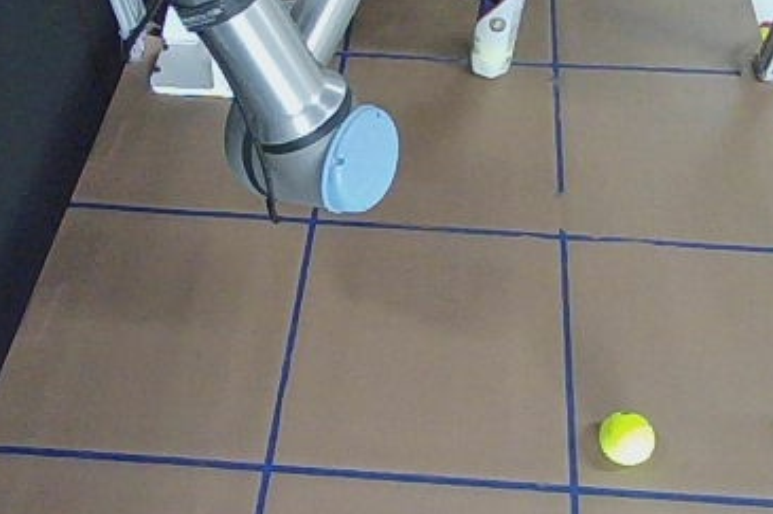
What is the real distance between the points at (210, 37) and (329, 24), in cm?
28.0
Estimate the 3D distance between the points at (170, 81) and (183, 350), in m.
0.55
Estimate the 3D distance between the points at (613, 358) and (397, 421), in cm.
32.1
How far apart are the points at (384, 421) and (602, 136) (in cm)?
64.6
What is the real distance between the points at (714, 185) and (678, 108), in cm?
18.1
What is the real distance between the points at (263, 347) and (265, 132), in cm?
41.9
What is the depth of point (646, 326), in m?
1.15
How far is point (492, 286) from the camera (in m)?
1.18
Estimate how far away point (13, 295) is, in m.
1.29
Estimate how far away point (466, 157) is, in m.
1.33
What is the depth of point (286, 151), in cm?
80.2
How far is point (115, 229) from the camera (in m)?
1.24
